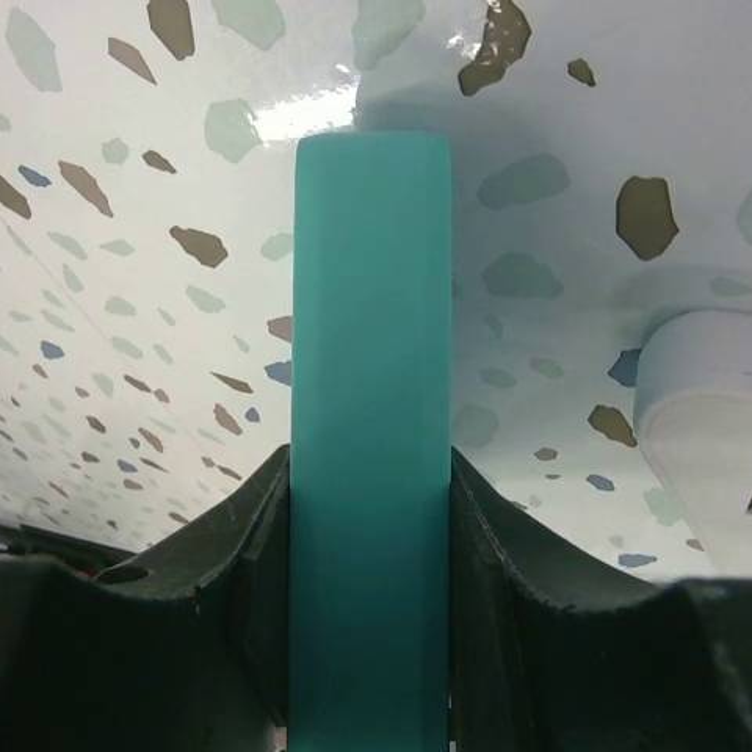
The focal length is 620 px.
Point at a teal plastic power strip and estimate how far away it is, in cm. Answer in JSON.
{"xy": [372, 212], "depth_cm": 11.1}
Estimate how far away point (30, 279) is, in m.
0.247
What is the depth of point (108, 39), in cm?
14.7
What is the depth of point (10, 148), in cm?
19.1
